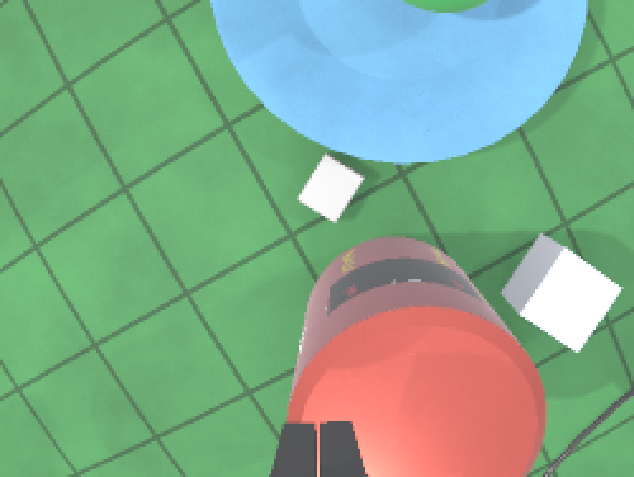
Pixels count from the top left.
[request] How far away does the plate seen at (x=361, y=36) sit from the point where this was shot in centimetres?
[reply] 24.6 centimetres
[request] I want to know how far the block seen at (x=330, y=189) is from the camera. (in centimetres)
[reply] 25.1 centimetres
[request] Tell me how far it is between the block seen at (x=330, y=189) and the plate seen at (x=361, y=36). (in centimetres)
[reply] 6.4 centimetres
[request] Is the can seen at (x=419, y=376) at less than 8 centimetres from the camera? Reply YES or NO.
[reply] NO
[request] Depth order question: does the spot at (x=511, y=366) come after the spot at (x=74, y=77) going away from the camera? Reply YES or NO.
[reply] NO
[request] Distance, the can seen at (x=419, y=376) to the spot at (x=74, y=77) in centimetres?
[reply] 19.7 centimetres
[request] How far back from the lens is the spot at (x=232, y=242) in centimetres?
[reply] 26.8 centimetres
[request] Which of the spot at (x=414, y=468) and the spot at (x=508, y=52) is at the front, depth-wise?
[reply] the spot at (x=414, y=468)
